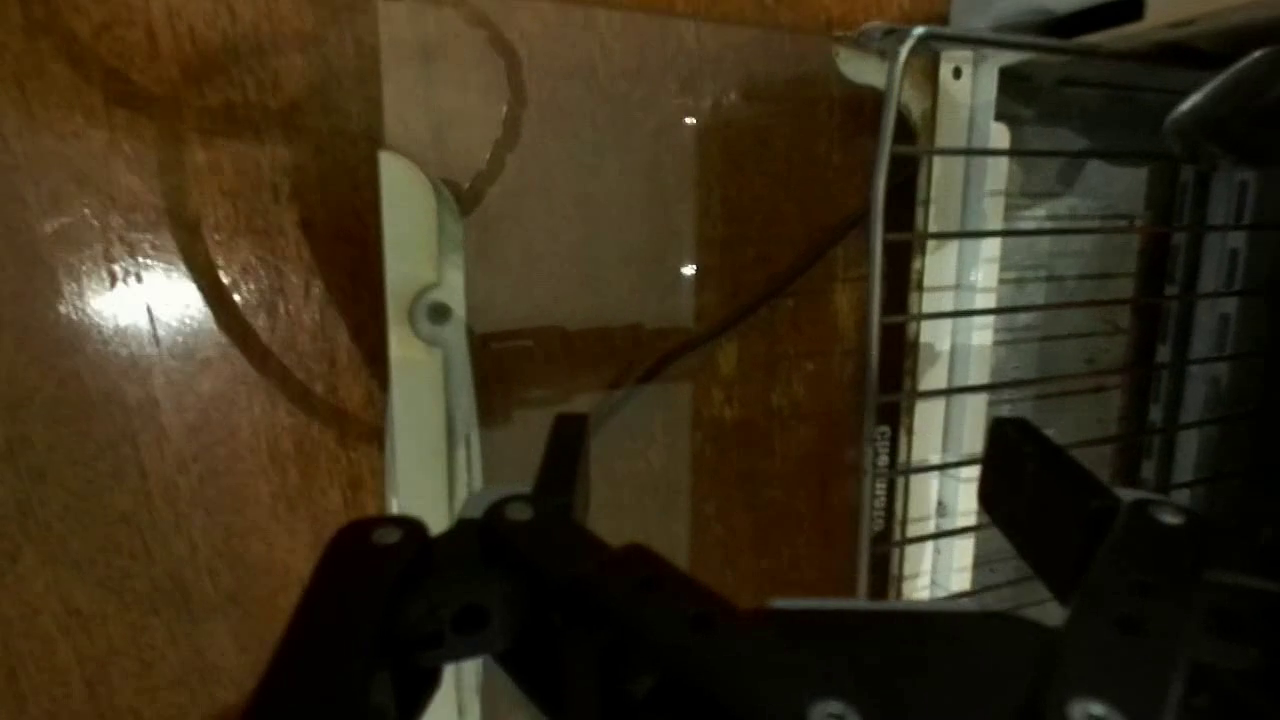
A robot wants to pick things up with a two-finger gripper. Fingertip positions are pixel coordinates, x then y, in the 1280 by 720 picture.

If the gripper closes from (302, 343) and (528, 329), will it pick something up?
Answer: Yes

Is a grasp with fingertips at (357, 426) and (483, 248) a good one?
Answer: No

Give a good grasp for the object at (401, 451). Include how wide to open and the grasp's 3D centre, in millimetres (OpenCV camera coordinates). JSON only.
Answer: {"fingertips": [[337, 328], [492, 325]], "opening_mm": 41, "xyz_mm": [-63, -10, 202]}

